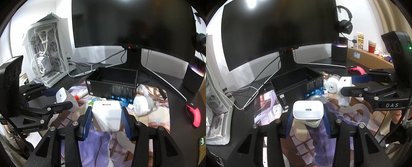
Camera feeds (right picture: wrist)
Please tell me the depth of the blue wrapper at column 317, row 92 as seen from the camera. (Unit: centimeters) 28.7 cm
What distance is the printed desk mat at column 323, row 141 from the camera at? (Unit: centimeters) 16.2 cm
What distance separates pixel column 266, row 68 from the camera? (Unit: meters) 0.598 m
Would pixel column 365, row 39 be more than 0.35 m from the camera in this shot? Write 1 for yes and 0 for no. 1
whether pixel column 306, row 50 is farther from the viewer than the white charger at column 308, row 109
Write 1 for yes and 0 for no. 1
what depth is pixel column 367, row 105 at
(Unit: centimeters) 22.6 cm
